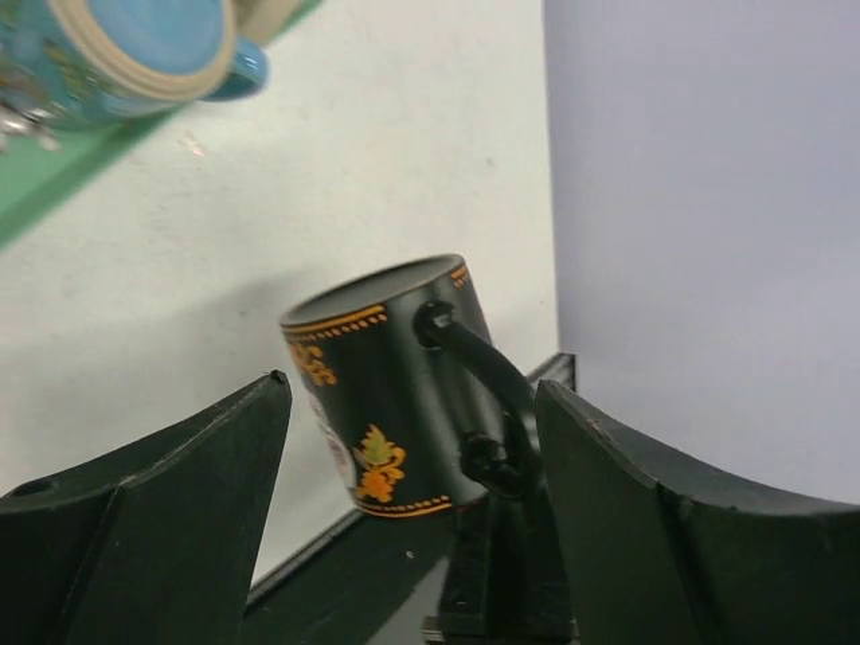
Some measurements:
(1) The gripper tips — how far from the green tray at (36,178) (centimetres)? Tell me briefly.
Solution: Around 27.5 cm to the green tray at (36,178).
(2) whats the distance to the mug at (425,413) from the gripper fingers
(Unit: centimetres) Tell me briefly.
Solution: The fingertips are 9.5 cm from the mug at (425,413).
